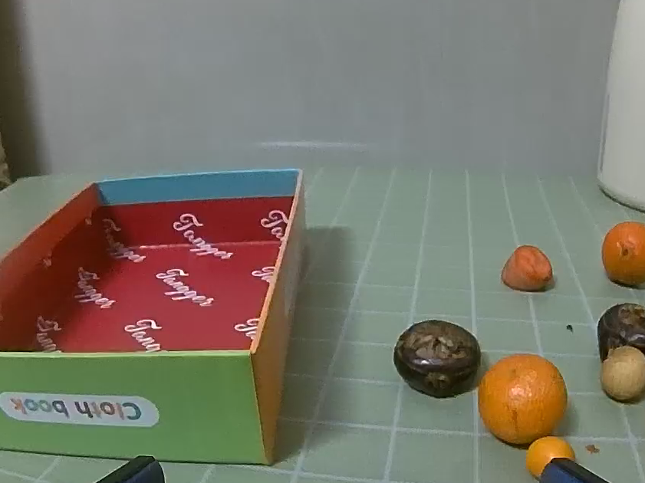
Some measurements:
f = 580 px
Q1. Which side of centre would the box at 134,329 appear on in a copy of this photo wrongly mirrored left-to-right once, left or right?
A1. Right.

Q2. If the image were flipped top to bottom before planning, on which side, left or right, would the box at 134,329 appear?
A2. Left.

